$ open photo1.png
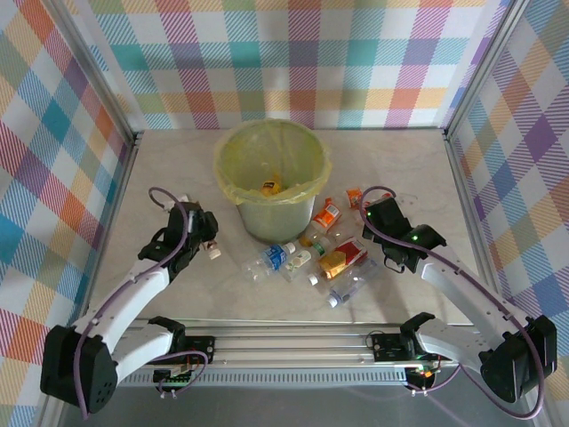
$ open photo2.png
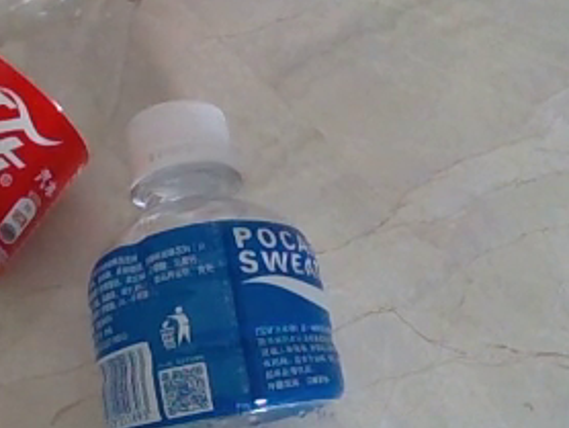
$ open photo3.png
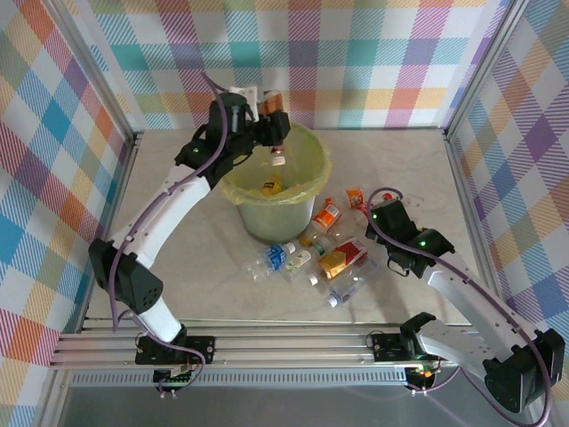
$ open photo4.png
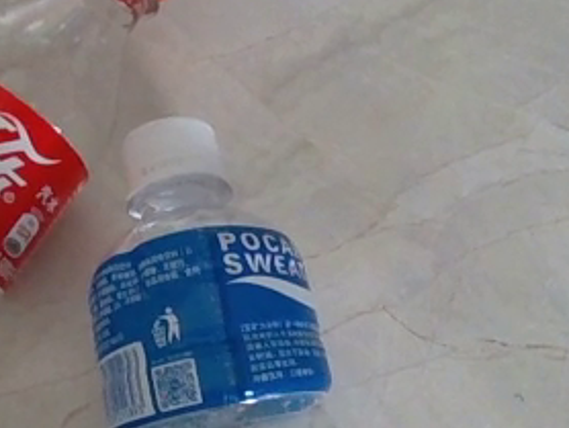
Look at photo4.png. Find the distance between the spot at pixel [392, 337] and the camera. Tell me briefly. About 27.1 cm from the camera.
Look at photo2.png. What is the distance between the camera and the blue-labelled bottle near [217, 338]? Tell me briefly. Roughly 18.7 cm from the viewpoint.
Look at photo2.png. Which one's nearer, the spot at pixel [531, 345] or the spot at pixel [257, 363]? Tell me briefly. The spot at pixel [257, 363] is in front.
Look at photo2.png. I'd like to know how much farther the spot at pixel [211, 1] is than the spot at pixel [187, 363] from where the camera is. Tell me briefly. That's about 10.6 cm.
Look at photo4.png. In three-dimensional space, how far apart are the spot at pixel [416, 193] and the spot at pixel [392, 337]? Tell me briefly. Roughly 5.3 cm.
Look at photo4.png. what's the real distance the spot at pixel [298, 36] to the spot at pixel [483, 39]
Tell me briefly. Roughly 7.1 cm.
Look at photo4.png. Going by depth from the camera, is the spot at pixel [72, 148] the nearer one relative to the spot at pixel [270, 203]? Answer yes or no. yes
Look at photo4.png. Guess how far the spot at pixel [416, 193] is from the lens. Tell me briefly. Its depth is about 29.0 cm.
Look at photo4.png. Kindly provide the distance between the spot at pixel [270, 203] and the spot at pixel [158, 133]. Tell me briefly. Best guess: 5.9 cm.
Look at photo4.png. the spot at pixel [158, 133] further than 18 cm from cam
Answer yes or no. yes
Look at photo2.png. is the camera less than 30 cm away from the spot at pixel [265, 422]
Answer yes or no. yes
